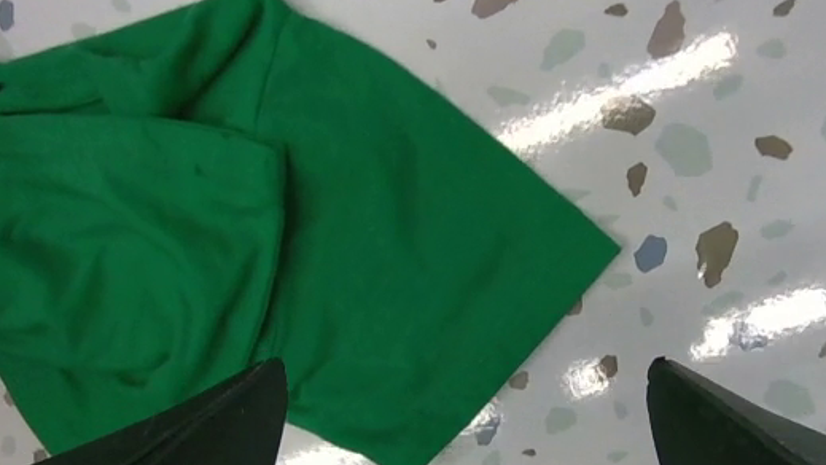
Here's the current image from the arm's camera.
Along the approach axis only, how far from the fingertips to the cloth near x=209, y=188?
Approximately 6.0 inches.

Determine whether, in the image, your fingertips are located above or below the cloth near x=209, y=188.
Below.

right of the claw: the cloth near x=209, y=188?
no

